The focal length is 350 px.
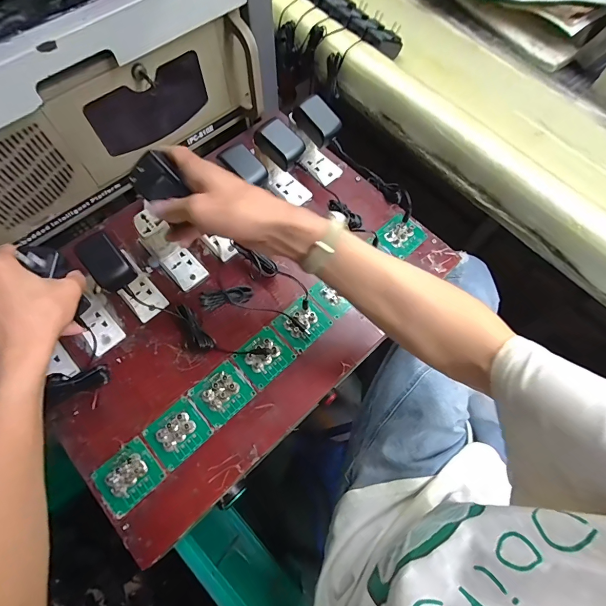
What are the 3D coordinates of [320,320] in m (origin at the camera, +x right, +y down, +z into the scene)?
(0.024, 0.024, 0.496)

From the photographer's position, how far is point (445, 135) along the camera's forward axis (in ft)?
1.872

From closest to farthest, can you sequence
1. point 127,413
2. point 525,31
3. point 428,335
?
point 428,335 < point 127,413 < point 525,31

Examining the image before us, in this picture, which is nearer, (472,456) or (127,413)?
(127,413)

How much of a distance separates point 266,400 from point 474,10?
0.888 meters

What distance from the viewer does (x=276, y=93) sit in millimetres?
618

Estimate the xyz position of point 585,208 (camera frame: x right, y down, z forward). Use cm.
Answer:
(39.8, -13.3, 49.1)

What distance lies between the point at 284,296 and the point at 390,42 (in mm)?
542

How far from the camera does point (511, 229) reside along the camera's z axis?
55.5 cm

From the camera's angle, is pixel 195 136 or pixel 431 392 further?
pixel 195 136

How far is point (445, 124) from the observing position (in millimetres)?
566

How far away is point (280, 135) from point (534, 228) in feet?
1.322

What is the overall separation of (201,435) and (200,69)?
516mm

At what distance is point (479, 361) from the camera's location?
0.334 m

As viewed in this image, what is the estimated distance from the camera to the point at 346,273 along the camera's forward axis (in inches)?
12.84

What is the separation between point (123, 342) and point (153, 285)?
0.296ft

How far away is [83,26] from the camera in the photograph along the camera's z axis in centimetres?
36.6

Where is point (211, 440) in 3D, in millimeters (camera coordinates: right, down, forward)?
(-113, 171, 433)

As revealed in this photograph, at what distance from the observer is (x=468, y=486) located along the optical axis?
47.6cm

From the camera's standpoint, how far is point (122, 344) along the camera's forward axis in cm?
47.7

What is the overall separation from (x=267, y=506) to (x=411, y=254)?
2.753 ft

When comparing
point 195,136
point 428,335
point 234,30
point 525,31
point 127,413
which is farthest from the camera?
point 525,31

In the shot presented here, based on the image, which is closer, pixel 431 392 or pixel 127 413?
pixel 127 413
